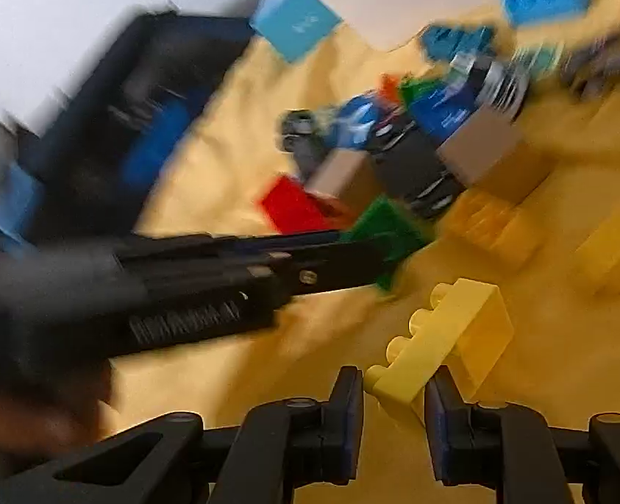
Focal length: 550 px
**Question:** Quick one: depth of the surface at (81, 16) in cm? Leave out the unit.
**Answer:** 121.4

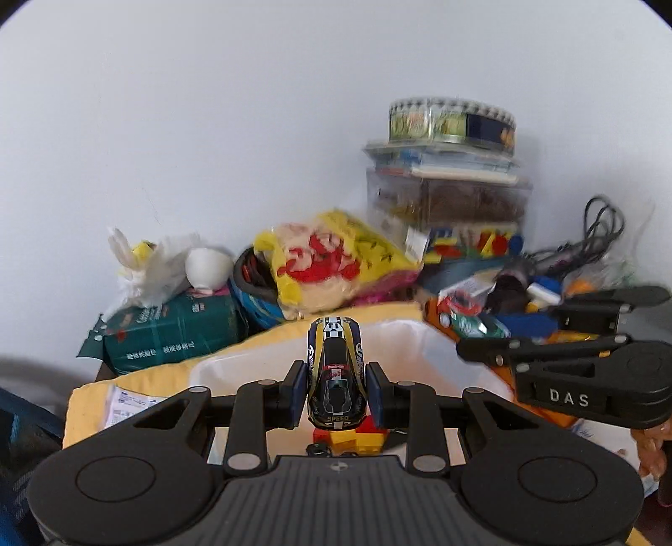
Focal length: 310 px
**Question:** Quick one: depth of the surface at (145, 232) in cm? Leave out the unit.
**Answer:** 55.6

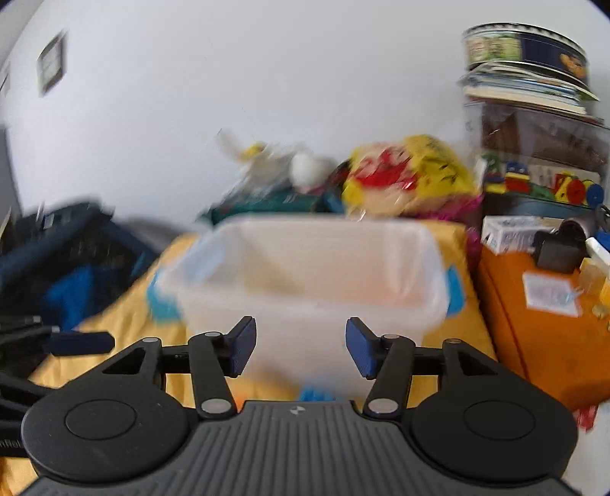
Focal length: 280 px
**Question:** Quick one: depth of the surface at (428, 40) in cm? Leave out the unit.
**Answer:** 46.6

